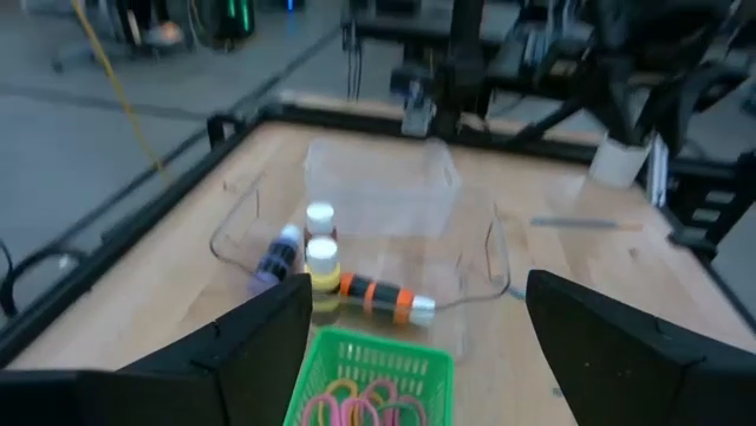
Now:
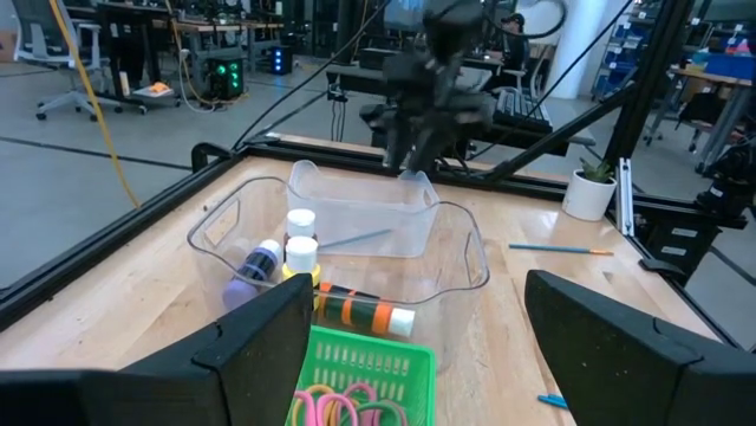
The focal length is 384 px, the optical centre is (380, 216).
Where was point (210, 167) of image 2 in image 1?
[227, 140]
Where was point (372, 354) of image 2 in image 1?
[392, 355]
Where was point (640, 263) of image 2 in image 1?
[668, 238]
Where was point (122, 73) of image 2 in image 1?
[130, 18]
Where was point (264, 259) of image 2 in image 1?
[284, 249]
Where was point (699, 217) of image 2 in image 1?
[738, 180]
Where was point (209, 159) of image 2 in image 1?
[225, 131]
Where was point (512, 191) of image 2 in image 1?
[537, 154]
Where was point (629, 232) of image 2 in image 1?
[659, 201]
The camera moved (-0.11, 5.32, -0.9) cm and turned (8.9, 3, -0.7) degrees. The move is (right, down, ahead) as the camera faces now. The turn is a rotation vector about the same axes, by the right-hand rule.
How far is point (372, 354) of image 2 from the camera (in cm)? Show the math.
Match in image 1: (392, 355)
Lens distortion: small
Without the rotation = (392, 355) rotated by (-8.9, -3, 0.7) degrees = (370, 427)
Parallax in y = 427 - 354 = 73 px
Pixels from centre = 427 - 216 = 211 px
Depth = (focal length * move down - pixels from centre * move ahead) / parallax = (384 * 5.32 - 211 * (-0.9)) / 73 = (2042.88 - (-189.9)) / 73 = 2232.78 / 73 = 30.6 cm
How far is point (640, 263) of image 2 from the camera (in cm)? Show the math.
Match in image 1: (668, 238)
Lens distortion: small
Without the rotation = (668, 238) rotated by (-8.9, -3, 0.7) degrees = (643, 300)
Parallax in y = 300 - 263 = 37 px
Pixels from centre = 300 - 216 = 84 px
Depth = (focal length * move down - pixels from centre * move ahead) / parallax = (384 * 5.32 - 84 * (-0.9)) / 37 = (2042.88 - (-75.6)) / 37 = 2118.48 / 37 = 57.3 cm
